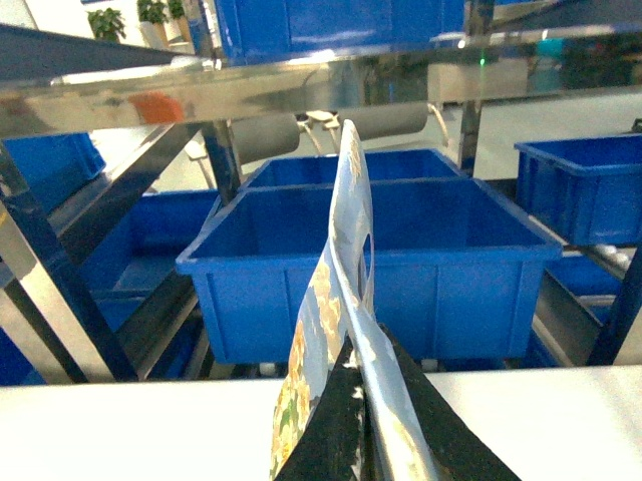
Question: Estimate the distance from the camera to pixel (52,342).
1: 494 mm 2: 1721 mm 3: 749 mm 4: 1135 mm
Answer: 1

Question: How far is pixel (303,428) from where the picture was taken?
1: 146 mm 2: 98 mm 3: 65 mm 4: 220 mm
Answer: 1

Question: Which is further into the scene, pixel (141,375) or pixel (501,435)?
1: pixel (501,435) 2: pixel (141,375)
Answer: 2

